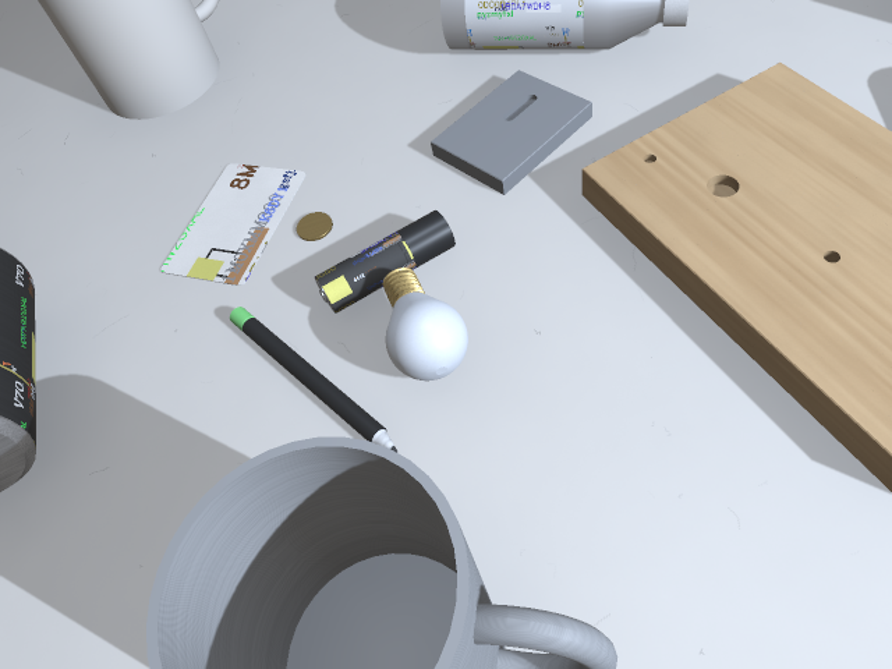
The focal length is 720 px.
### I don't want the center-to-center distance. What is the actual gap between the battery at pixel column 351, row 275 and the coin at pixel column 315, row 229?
36 mm

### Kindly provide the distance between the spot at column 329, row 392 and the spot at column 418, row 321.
55 mm

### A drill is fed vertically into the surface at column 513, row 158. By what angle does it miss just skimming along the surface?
89 degrees

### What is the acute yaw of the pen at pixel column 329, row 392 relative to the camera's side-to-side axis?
44 degrees

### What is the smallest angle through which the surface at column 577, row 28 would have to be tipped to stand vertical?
2 degrees

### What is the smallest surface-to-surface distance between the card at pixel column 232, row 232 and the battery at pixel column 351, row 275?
47 mm

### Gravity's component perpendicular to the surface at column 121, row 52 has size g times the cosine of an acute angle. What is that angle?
90 degrees

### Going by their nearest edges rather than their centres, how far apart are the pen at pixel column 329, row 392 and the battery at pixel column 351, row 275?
27 mm

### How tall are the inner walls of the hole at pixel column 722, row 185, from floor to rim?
6 mm

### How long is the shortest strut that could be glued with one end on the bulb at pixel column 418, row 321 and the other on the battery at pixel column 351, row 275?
10 mm

